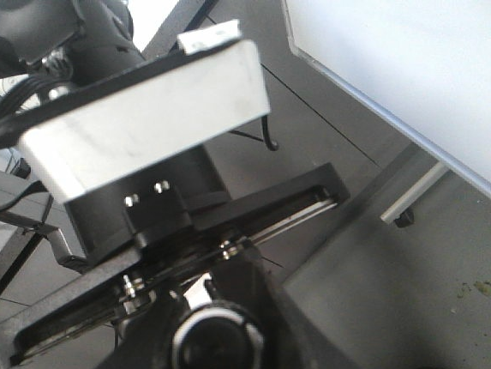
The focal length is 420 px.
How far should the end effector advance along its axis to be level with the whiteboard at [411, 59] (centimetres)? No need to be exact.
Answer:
35 centimetres
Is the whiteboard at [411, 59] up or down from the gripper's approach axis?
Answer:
up
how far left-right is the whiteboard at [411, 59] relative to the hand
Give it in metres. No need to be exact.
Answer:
right 0.19 metres
